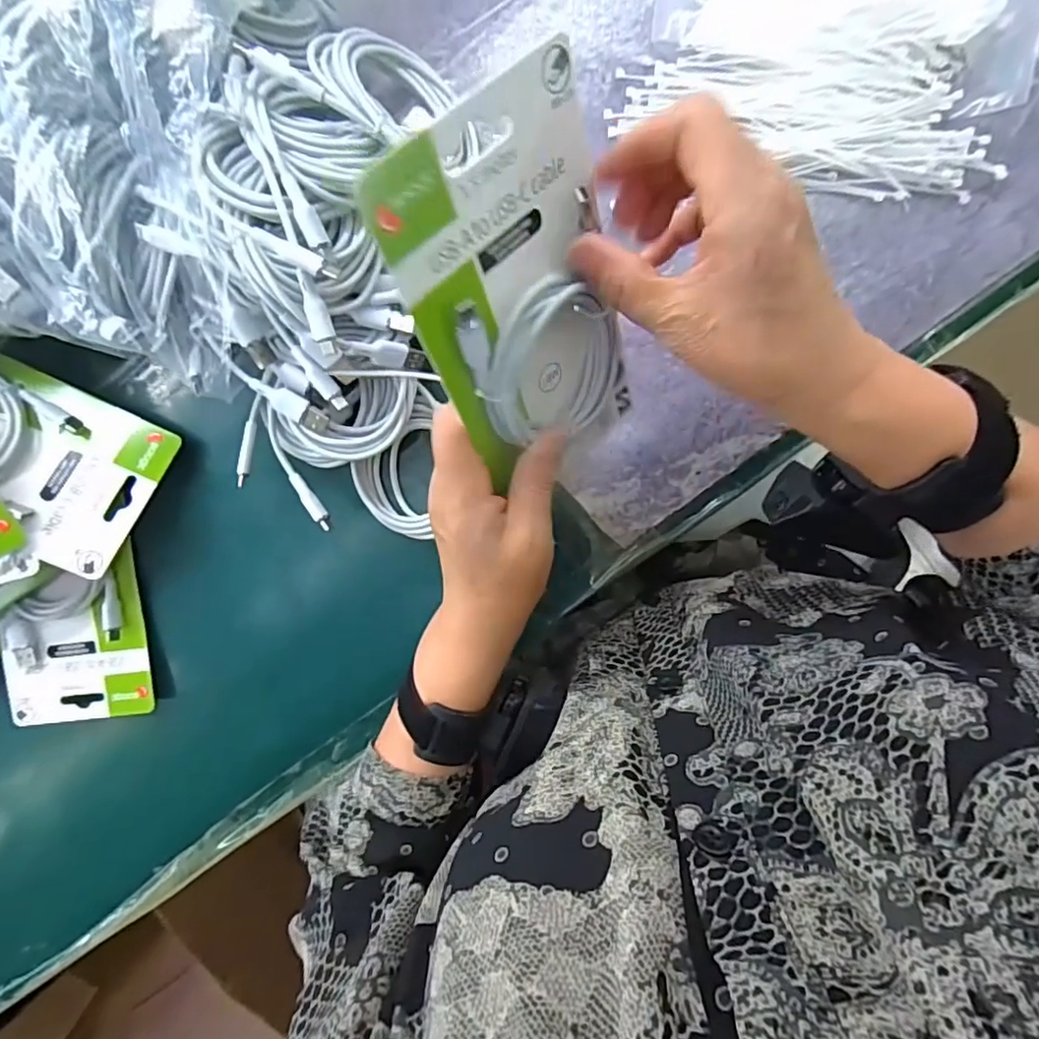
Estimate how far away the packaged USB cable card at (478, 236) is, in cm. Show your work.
Edges: (454, 104), (603, 427)
Physical size ≈ 15.4 cm
Apparent size = √((603 − 454)² + (427 − 104)²) = 356 px
Focal length ≈ 580 px
Distance from the camera = focal length × physical size ÷ apparent size = 580 × 15.4 ÷ 356 = 25.1 cm
